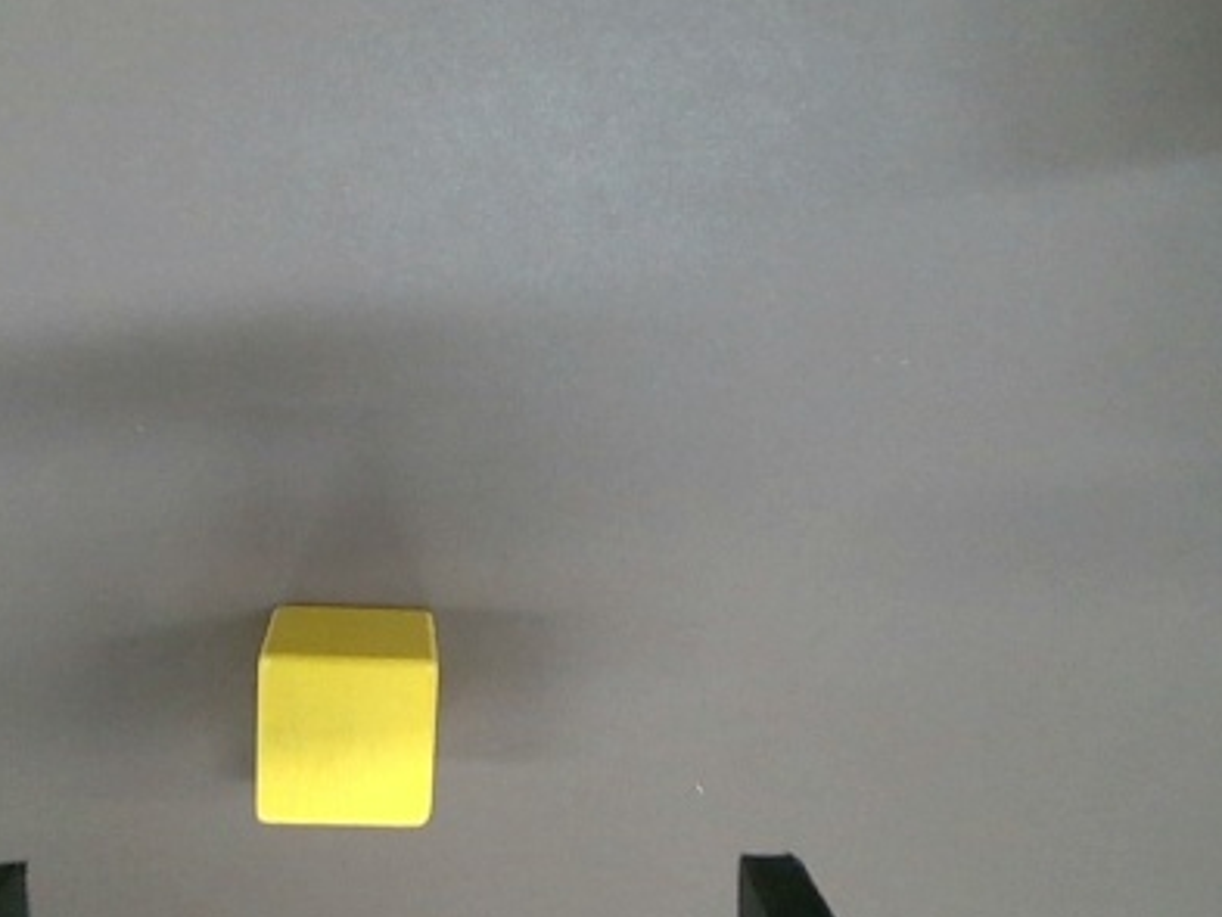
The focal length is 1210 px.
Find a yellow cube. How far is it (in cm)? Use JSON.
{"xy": [343, 672], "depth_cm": 33.5}
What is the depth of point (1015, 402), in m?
0.374
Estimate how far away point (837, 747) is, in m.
0.391
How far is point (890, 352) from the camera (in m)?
0.370
